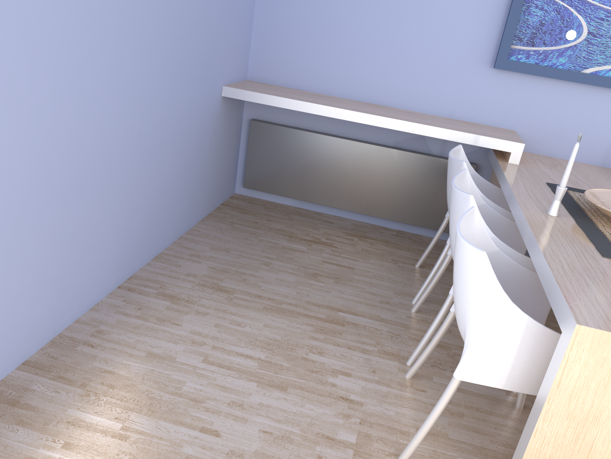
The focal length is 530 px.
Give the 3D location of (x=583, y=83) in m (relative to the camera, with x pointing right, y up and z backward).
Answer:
(1.70, 0.89, -3.24)

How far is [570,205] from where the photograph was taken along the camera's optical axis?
2372 millimetres

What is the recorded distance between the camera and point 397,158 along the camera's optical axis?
11.7ft

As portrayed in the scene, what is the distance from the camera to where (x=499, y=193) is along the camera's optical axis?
2.99 meters

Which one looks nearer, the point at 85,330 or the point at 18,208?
the point at 18,208

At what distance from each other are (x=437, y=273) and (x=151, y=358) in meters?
1.40

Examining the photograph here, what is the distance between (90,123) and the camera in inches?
80.0

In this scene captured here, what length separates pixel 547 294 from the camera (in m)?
1.62

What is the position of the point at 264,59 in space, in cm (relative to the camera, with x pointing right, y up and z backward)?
(-28, 116, -362)

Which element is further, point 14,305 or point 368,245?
point 368,245

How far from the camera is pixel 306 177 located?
3759 mm

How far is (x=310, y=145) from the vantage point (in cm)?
367

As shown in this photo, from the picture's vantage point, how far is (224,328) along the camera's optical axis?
235cm

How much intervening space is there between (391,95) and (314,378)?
210 cm

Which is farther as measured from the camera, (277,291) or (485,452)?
(277,291)

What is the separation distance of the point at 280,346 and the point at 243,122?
79.2 inches

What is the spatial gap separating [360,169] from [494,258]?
181 centimetres

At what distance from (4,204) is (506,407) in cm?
199

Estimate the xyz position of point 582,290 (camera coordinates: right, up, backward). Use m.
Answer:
(0.81, -0.18, -1.54)

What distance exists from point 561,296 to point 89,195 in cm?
175

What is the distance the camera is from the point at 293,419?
6.21ft

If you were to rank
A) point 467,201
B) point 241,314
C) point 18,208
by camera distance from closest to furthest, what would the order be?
point 18,208
point 467,201
point 241,314

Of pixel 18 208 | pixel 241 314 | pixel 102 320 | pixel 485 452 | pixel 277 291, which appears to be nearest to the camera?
pixel 18 208
